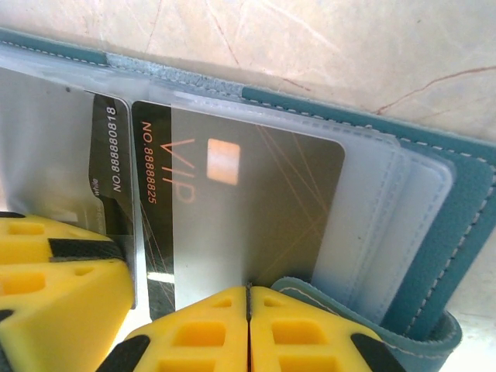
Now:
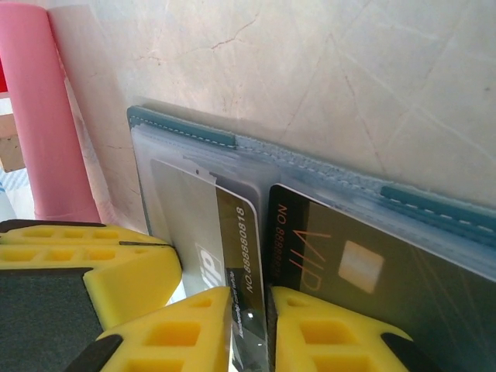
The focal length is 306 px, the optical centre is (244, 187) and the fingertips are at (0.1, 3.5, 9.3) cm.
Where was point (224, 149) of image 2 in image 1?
[95, 68]
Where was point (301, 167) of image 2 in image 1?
[173, 81]
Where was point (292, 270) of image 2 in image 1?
[167, 190]
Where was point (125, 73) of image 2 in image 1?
out of view
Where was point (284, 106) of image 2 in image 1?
[144, 16]
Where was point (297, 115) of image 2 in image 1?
[157, 23]
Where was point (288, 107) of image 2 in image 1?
[148, 16]
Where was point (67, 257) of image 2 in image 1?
out of view
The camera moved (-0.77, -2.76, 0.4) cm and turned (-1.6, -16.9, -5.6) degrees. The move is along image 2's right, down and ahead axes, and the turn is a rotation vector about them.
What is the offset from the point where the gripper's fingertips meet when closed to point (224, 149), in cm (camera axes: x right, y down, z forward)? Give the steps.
Match in image 1: (95, 68)
Lens distortion: small
Corrected for the turn = (95, 68) rotated by (1.6, 16.9, 5.6) degrees = (205, 60)
Shift in y = 60 - 149 = -89 px
Pixels from centre = 60 - 187 = -127 px
Depth = (focal length · move down - pixels from centre · move ahead) / shift = (306 · (-2.76) - (-127) · 0.4) / (-89) = (-844.56 - (-50.8)) / (-89) = -793.76 / (-89) = 8.9 cm
Right of the camera = (x - centre x) · depth / focal length = (224 - 244) · 8.9 / 306 = -0.6 cm
Down from the camera = (y - centre y) · depth / focal length = (149 - 187) · 8.9 / 306 = -1.1 cm
Offset = (right, down, depth) - fingertips = (-0.6, -1.1, 8.9) - (0.1, 3.5, 9.3) = (-0.7, -4.6, -0.4) cm
Between the fingers? no
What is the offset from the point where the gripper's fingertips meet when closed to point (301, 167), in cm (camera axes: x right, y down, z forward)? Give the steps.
Match in image 1: (173, 81)
Lens distortion: small
Corrected for the turn = (173, 81) rotated by (1.6, 16.9, 5.6) degrees = (275, 71)
Shift in y = 71 - 167 = -96 px
Pixels from centre = 71 - 187 = -116 px
Depth = (focal length · move down - pixels from centre · move ahead) / shift = (306 · (-2.76) - (-116) · 0.4) / (-96) = (-844.56 - (-46.4)) / (-96) = -798.16 / (-96) = 8.3 cm
Right of the camera = (x - centre x) · depth / focal length = (301 - 244) · 8.3 / 306 = 1.5 cm
Down from the camera = (y - centre y) · depth / focal length = (167 - 187) · 8.3 / 306 = -0.5 cm
Offset = (right, down, depth) - fingertips = (1.5, -0.5, 8.3) - (0.1, 3.5, 9.3) = (1.4, -4.0, -1.0) cm
Between the fingers? no
